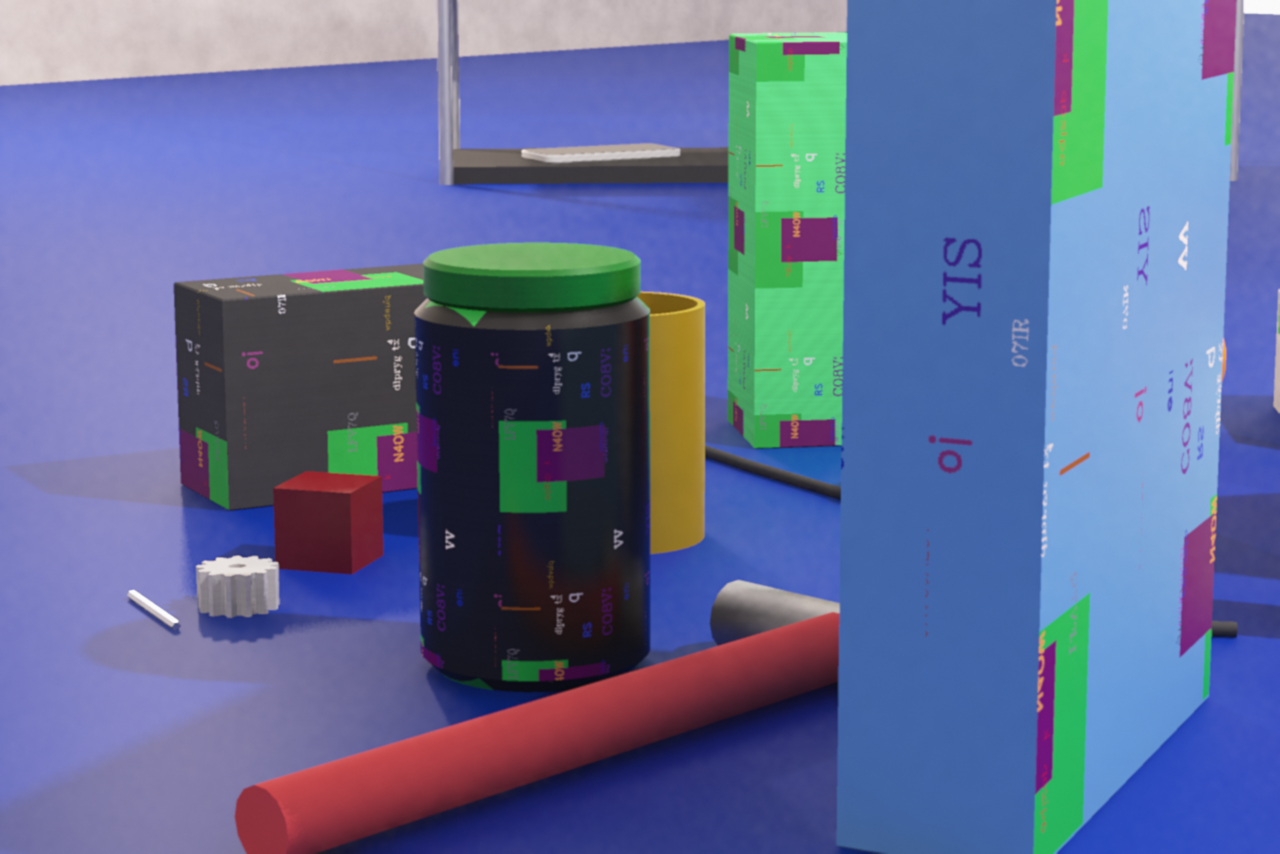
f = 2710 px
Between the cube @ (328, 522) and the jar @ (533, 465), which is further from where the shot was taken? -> cube
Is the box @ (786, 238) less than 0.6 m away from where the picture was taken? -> nope
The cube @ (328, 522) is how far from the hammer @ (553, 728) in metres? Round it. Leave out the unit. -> 0.30
